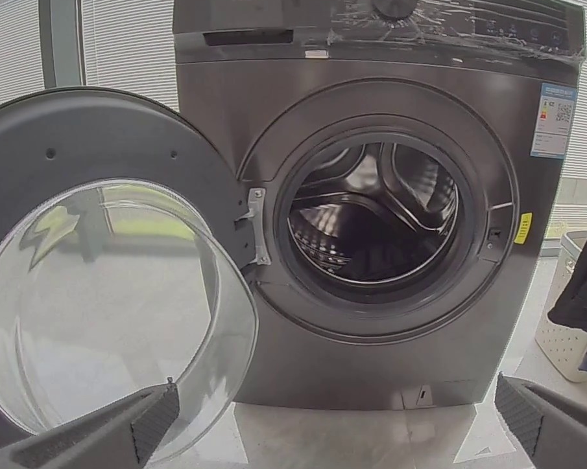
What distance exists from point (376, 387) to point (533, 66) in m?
0.647

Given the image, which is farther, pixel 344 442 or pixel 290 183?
pixel 344 442

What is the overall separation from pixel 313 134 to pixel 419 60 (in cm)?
17.2

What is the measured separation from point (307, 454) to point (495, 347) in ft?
1.445

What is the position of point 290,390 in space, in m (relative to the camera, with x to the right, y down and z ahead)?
(-0.010, 0.333, 0.686)

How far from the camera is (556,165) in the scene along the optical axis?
1.353 ft

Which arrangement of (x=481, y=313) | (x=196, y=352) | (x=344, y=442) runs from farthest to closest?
(x=344, y=442) > (x=481, y=313) > (x=196, y=352)

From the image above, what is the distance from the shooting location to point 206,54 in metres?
0.408

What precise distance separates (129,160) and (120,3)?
115.9cm

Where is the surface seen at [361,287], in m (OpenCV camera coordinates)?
(0.127, 0.102, 0.623)

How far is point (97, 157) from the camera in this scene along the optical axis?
0.274 meters

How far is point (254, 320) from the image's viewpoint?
0.377m

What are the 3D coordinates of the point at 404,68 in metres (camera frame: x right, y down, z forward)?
(0.139, -0.213, 0.386)

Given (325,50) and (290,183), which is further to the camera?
(290,183)

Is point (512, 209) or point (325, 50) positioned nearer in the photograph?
point (325, 50)

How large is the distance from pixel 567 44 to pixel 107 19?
1.405 meters

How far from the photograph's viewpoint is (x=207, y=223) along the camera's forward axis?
41.0cm

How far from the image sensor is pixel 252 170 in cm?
48.3

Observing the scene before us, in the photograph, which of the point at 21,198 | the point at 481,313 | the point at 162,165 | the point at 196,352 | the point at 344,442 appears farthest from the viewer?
the point at 344,442

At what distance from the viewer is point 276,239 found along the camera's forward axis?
0.528 metres

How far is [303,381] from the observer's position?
0.667m

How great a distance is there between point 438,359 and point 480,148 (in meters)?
0.413

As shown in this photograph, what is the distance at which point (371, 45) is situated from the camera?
1.235 feet
